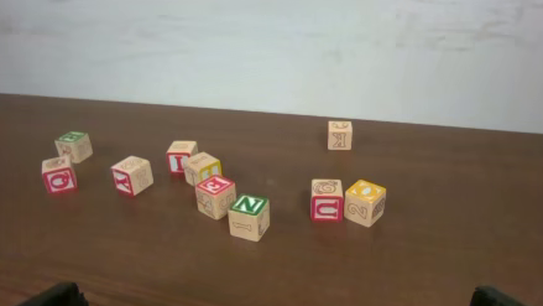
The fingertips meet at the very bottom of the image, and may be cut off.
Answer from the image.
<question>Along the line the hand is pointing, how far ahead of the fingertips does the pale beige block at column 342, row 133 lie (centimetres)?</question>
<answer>41.7 centimetres</answer>
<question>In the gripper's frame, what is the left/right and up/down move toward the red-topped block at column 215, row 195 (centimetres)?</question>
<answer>left by 5.9 centimetres, down by 12.7 centimetres</answer>
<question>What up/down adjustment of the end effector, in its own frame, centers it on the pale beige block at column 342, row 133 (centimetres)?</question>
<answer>down by 11.7 centimetres</answer>
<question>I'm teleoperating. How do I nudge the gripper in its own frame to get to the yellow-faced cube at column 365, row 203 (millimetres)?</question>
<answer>right by 86 millimetres, down by 128 millimetres, forward by 259 millimetres</answer>
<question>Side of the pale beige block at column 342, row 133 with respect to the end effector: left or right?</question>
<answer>right</answer>
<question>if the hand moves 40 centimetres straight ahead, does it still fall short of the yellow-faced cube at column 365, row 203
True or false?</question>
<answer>false</answer>
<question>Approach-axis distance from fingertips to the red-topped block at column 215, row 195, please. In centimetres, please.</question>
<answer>27.3 centimetres</answer>
